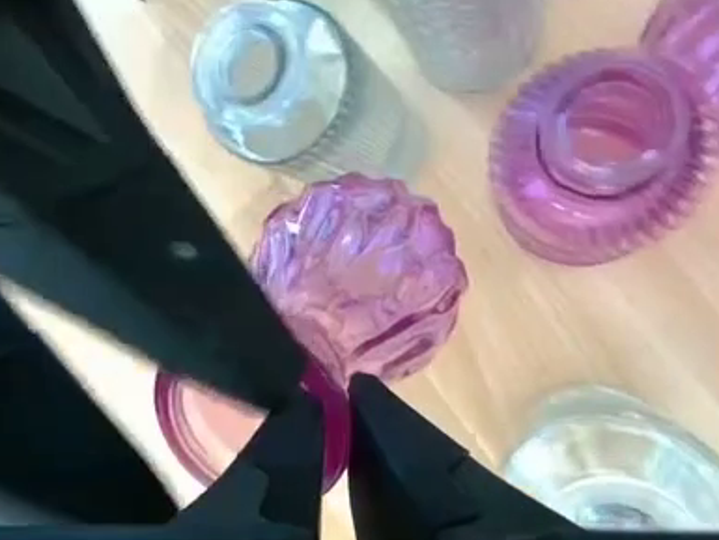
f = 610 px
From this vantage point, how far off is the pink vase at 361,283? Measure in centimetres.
12.6 centimetres
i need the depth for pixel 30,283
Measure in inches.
2.7 inches
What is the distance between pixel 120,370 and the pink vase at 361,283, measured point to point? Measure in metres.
0.310 metres
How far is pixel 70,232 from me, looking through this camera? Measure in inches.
2.6 inches
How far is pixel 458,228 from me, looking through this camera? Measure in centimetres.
28.9 centimetres
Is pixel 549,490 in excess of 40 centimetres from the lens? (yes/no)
no
